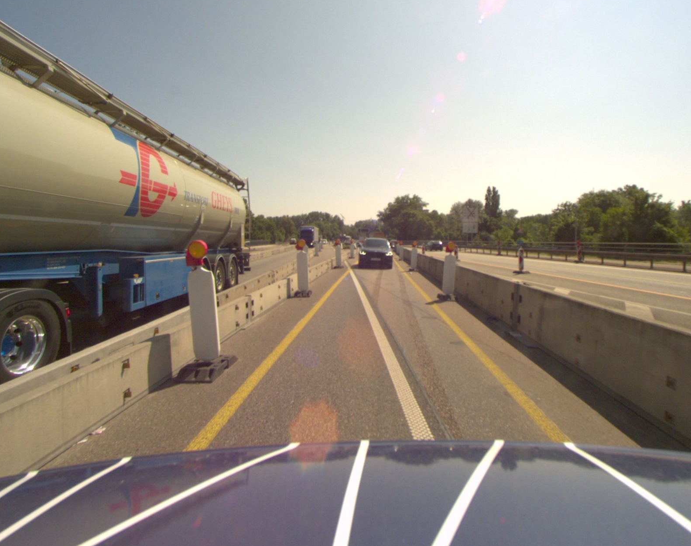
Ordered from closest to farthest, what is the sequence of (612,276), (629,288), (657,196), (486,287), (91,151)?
(91,151) < (486,287) < (629,288) < (612,276) < (657,196)

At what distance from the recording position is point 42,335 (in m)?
4.67

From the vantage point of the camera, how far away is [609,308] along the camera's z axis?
10210mm

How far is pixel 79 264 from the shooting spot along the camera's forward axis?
613 cm

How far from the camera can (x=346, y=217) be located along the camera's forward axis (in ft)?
257

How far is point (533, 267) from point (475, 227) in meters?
38.0

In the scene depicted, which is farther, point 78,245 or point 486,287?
point 486,287

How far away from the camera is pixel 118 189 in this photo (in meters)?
6.05

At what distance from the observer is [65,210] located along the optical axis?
5.05 metres

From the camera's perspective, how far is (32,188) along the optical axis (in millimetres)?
4464

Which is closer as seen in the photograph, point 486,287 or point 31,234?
point 31,234

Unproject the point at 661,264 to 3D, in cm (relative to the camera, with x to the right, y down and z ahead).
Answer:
(1849, -54, 2219)

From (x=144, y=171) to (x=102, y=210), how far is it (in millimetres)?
1405

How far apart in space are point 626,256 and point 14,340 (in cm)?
2671

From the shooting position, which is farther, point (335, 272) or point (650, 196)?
point (650, 196)

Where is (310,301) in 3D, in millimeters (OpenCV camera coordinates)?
(-877, 745, 10907)

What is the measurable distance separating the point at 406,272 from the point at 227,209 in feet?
34.8

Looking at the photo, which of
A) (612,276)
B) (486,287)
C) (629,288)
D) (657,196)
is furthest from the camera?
(657,196)

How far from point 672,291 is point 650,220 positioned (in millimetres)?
18792

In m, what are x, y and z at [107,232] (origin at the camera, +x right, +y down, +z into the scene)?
(-3.56, -0.63, 6.17)

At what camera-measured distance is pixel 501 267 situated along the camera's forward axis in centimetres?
2326

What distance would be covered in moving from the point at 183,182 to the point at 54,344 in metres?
4.60

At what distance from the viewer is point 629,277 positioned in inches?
667
